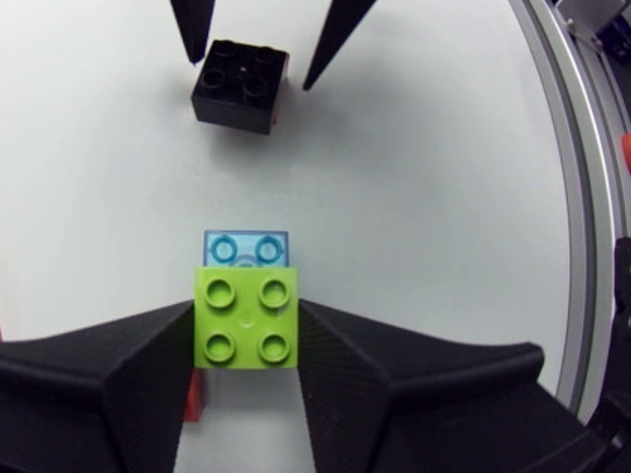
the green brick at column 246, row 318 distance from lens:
10.3 cm
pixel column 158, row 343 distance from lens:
6.2 cm
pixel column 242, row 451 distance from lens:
12.9 cm
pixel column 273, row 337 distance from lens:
10.4 cm
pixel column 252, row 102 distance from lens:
11.5 cm
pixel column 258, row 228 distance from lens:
14.7 cm
